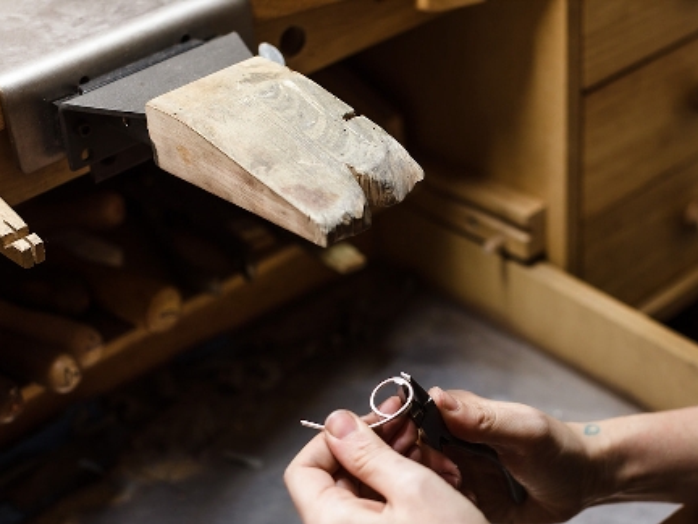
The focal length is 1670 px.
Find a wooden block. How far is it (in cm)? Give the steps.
Location: (280, 151)
Endpoints: (147, 102), (406, 193)
Size in pixels = √((406 - 147)² + (193 - 102)²) = 275 px
Physical size ≈ 12.8 cm
Distance from the camera = focal length × physical size / size in pixels = 1670 × 12.8 / 275 = 77.7 cm
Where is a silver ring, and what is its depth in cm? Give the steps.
Location: (375, 408)
Endpoints: (304, 426), (414, 393)
Size in pixels = √((414 - 304)² + (426 - 393)²) = 115 px
Physical size ≈ 5.9 cm
Distance from the camera = focal length × physical size / size in pixels = 1670 × 5.9 / 115 = 85.7 cm
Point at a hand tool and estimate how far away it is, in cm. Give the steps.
Location: (432, 426)
Endpoints: (374, 390), (525, 494)
Size in pixels = √((525 - 374)² + (494 - 390)²) = 183 px
Physical size ≈ 9.4 cm
Distance from the camera = focal length × physical size / size in pixels = 1670 × 9.4 / 183 = 85.8 cm
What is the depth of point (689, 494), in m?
0.959
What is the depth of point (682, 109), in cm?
120.1
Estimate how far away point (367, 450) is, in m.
0.811
